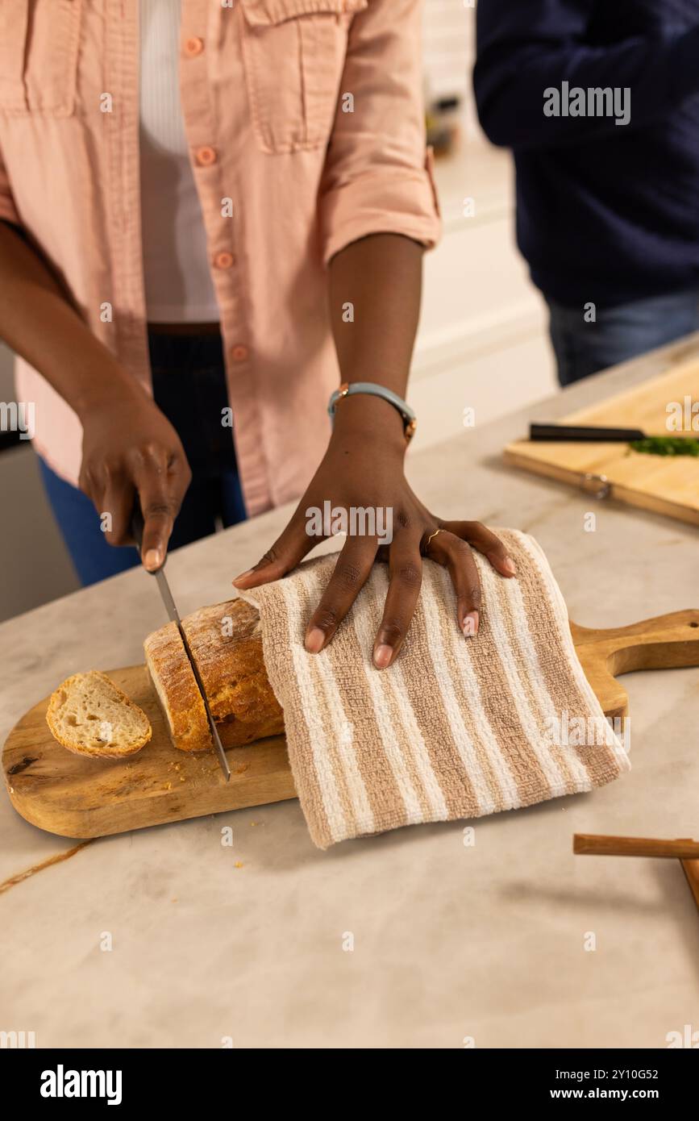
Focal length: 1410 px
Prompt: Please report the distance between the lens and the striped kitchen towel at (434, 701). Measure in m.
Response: 0.935 m

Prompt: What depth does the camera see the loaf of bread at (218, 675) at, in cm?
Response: 94.9 cm

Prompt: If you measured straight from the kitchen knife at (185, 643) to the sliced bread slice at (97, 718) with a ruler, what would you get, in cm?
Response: 7.8 cm

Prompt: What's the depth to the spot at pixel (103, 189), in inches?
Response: 47.3 in

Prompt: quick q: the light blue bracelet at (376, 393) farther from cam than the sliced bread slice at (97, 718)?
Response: Yep

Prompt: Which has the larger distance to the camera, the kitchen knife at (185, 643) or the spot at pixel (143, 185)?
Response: The spot at pixel (143, 185)

